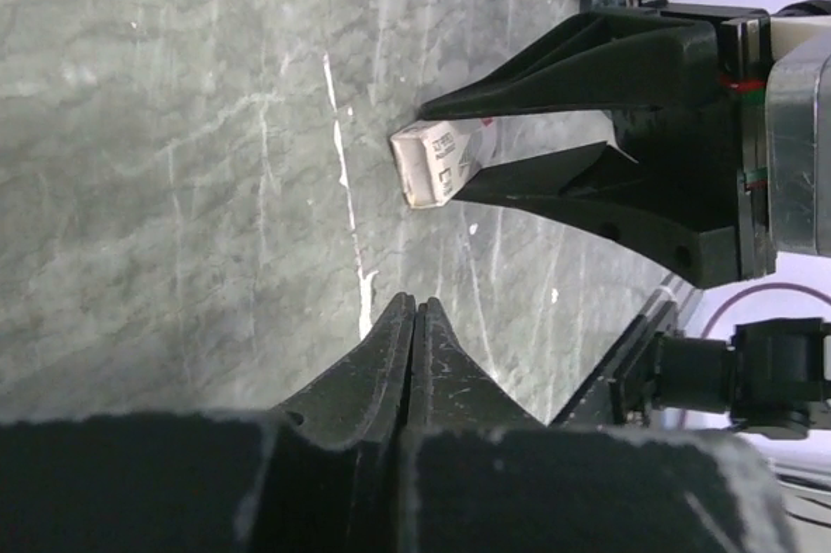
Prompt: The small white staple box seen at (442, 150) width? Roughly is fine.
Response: 3 centimetres

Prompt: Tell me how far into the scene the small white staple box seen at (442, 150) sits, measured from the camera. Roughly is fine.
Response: 23 centimetres

